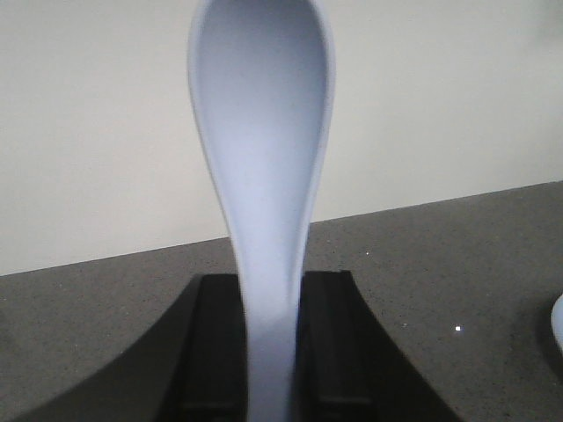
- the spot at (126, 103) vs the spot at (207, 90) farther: the spot at (126, 103)
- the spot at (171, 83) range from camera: 61.2 centimeters
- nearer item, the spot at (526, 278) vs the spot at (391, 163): the spot at (526, 278)
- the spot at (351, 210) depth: 75.7 centimeters
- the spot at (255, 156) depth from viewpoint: 10.9 centimeters
